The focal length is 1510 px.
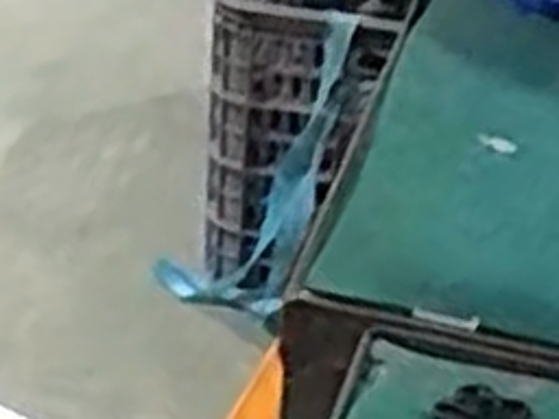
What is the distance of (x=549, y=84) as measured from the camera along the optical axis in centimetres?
72.3

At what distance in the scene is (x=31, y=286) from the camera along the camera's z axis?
1.68 m

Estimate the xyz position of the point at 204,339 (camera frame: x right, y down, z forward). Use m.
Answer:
(-0.086, 0.147, 1.717)

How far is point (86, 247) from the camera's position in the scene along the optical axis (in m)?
1.85

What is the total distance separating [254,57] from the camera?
157.9 centimetres

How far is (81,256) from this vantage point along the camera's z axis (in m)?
1.84

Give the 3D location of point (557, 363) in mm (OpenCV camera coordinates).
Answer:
(96, 54, 545)

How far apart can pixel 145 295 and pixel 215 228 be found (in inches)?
4.90

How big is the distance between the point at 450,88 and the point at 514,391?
0.21 meters

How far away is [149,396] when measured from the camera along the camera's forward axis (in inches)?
64.50

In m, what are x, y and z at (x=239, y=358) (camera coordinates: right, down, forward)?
(-0.046, 0.165, 1.687)

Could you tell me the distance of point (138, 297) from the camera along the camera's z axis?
1.78 metres

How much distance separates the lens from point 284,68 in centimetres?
156.4

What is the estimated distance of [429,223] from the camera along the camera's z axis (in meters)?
0.63

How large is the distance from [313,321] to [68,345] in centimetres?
110.6

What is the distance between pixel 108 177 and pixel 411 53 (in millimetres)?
1257
